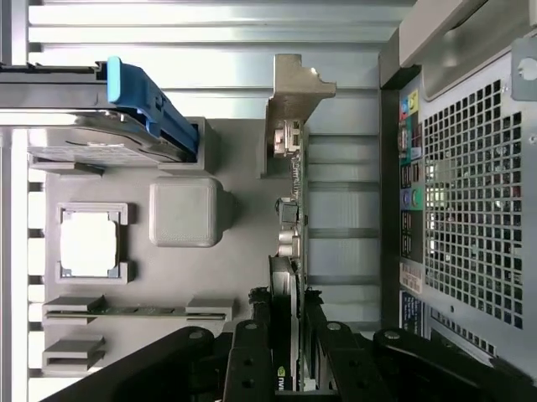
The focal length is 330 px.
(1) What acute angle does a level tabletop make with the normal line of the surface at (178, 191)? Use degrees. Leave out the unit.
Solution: 89
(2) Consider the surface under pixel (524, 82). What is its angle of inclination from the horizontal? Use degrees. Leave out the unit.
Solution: 4
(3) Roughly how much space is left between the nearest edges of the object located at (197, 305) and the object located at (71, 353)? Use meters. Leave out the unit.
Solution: 0.079
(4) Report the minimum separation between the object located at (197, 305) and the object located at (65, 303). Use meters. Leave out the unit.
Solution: 0.068
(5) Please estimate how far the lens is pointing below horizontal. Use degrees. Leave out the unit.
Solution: 89
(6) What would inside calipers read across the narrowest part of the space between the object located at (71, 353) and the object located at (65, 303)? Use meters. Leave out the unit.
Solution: 0.018
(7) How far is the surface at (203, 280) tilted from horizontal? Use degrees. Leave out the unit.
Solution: 2
